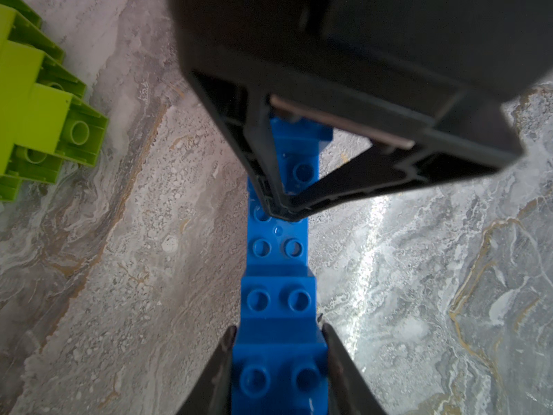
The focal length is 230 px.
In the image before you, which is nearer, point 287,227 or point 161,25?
point 287,227

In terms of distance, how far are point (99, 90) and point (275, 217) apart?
147mm

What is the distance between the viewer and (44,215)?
148 mm

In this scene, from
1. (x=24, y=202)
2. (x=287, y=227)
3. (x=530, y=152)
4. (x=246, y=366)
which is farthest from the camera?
(x=530, y=152)

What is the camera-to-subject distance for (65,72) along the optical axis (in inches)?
5.36

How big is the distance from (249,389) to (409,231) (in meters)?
0.143

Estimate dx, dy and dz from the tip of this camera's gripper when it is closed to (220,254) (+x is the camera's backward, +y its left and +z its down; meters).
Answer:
(-0.059, 0.039, -0.020)

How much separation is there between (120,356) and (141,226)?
0.249 ft

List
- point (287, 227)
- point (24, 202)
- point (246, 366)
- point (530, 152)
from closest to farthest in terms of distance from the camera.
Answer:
point (246, 366)
point (287, 227)
point (24, 202)
point (530, 152)

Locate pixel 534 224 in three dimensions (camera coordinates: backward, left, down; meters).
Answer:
(-0.173, -0.195, 0.012)

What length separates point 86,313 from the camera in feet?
0.484

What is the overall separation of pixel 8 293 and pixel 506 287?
33.2 cm

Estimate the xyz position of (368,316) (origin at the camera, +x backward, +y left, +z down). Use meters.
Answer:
(-0.160, -0.063, 0.070)

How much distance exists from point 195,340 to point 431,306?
0.534ft

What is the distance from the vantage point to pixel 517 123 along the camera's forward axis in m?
0.176

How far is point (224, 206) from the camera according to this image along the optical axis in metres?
0.157

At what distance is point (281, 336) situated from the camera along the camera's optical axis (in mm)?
81

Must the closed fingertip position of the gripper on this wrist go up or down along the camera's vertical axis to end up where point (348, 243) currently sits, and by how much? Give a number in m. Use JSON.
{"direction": "up", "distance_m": 0.025}

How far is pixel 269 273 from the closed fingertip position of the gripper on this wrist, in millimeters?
24

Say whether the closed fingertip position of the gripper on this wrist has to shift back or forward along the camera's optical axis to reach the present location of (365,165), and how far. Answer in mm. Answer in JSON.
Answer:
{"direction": "back", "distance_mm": 25}

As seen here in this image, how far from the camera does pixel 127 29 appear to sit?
0.157 metres

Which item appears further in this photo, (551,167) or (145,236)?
(551,167)

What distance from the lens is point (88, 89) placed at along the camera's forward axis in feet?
0.502

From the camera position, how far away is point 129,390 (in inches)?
5.80

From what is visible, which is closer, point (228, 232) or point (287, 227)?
point (287, 227)

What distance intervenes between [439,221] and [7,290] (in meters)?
0.286

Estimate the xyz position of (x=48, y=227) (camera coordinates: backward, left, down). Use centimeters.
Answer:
(-14.8, 14.3, 1.2)
